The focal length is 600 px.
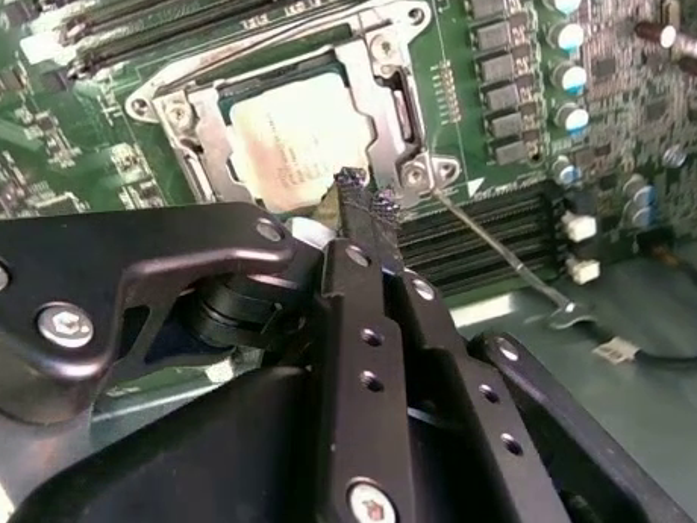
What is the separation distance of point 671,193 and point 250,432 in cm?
21.7

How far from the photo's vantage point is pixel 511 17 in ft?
0.631

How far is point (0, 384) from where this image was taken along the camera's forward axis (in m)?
0.065

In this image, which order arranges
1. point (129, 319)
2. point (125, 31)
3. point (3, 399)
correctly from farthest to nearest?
1. point (125, 31)
2. point (129, 319)
3. point (3, 399)

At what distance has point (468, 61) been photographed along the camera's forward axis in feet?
0.655

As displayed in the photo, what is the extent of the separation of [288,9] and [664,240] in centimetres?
17.2

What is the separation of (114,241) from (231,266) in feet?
0.069

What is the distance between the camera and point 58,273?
0.248 feet

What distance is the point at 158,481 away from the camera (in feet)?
0.200

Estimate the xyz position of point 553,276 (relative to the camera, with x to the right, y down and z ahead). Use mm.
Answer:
(82, 6, 248)

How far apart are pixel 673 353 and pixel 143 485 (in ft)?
0.653

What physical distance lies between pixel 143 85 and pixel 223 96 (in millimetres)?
27

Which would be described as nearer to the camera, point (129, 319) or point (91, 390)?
point (91, 390)

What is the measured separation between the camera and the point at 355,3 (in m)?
0.185

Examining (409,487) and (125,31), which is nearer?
(409,487)

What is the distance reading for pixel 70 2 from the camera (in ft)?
0.558

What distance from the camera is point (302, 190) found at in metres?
0.209

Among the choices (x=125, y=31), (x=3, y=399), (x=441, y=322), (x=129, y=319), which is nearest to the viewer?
(x=3, y=399)

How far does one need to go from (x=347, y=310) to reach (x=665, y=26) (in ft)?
0.517

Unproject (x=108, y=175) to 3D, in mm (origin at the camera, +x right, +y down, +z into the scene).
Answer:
(-85, -30, 206)

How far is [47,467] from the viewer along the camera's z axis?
65 millimetres

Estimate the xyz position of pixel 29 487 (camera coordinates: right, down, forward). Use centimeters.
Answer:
(-3.4, 2.4, 6.2)

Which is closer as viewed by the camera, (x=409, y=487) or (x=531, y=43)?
(x=409, y=487)
